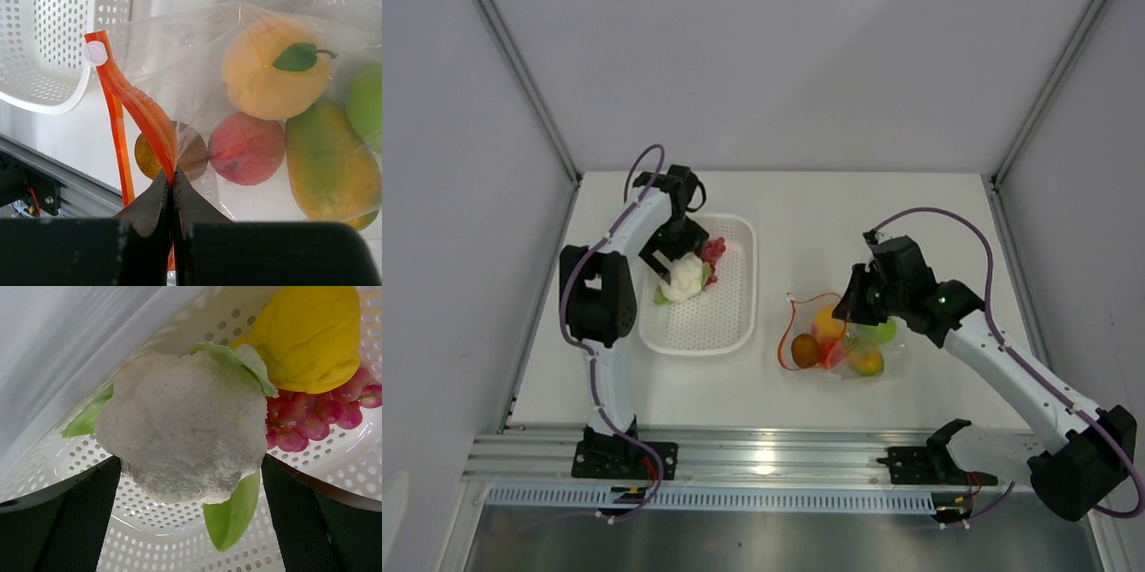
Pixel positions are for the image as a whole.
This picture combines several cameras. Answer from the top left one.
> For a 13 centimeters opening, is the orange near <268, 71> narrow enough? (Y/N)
Y
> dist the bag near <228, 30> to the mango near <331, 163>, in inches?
6.4 inches
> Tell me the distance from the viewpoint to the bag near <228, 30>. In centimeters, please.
30.0 centimeters
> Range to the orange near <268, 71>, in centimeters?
24.1 centimeters
